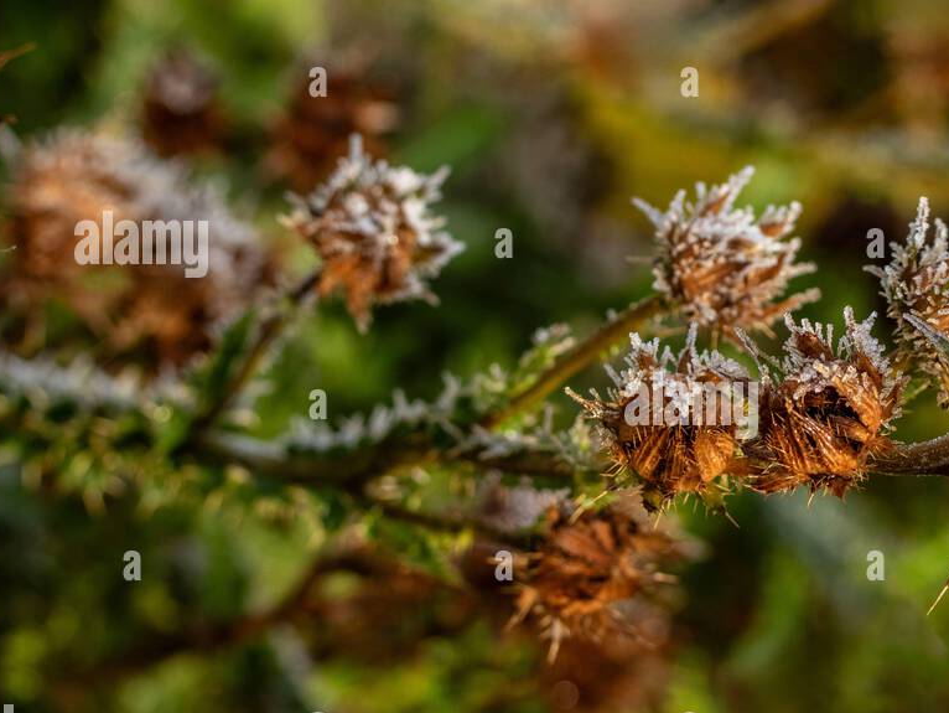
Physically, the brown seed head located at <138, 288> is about 3.2 centimeters in length.
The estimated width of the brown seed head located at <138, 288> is 2.3 centimeters.
